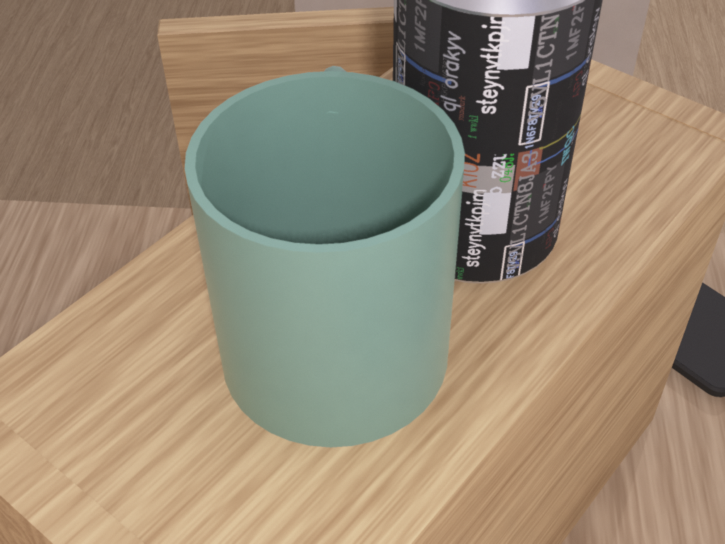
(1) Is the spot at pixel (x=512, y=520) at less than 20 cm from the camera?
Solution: No.
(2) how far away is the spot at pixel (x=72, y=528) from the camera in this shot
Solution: About 29.7 cm.
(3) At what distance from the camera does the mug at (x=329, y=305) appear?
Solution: About 26.5 cm.
